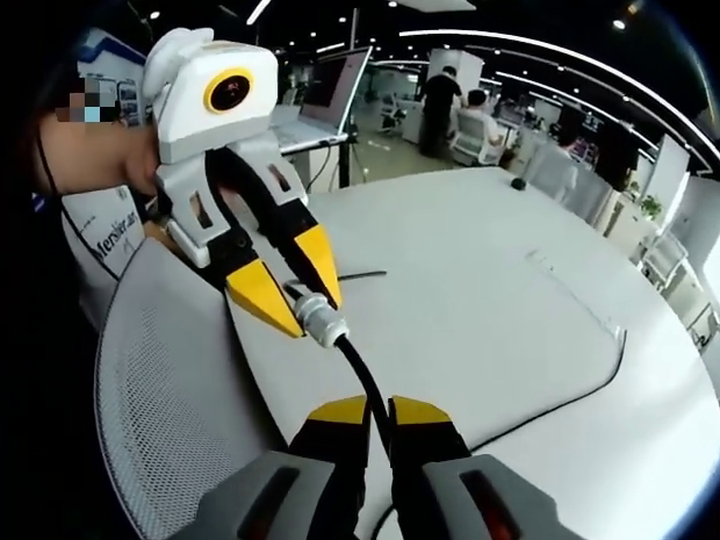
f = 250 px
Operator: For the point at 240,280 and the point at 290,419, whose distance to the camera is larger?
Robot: point at 290,419
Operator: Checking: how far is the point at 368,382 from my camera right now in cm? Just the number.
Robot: 11.6
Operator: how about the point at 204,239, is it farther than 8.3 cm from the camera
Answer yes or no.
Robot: yes
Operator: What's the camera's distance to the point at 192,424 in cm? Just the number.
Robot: 16.4
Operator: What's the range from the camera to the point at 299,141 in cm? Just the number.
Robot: 49.8
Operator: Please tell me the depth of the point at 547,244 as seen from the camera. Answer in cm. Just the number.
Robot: 51.4
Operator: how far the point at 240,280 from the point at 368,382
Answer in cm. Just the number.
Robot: 8.3
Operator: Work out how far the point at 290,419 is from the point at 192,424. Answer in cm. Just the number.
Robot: 11.2
